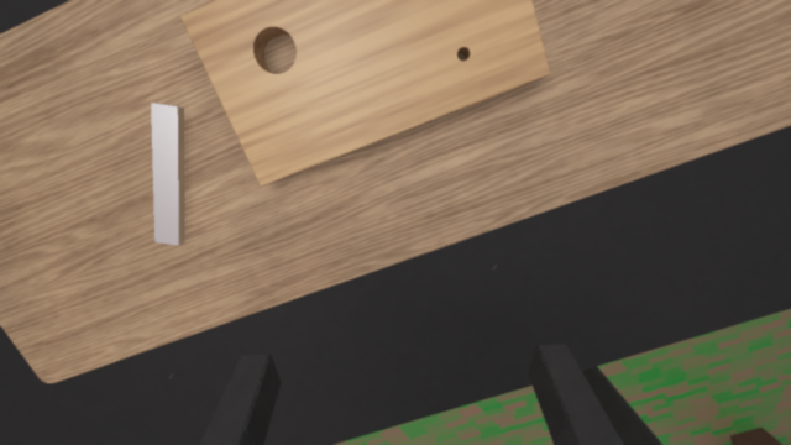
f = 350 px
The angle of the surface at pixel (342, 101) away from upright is 90°.
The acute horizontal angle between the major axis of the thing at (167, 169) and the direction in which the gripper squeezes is 79°.
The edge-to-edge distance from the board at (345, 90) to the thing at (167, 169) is 2.9 cm.
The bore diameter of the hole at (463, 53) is 0.7 cm.
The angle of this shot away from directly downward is 14°.
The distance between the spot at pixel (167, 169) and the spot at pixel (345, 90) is 12.1 cm.
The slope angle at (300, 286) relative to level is 0°.
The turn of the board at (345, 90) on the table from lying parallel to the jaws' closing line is 18°.
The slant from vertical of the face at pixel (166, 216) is 90°.
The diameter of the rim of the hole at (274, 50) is 2.3 cm.
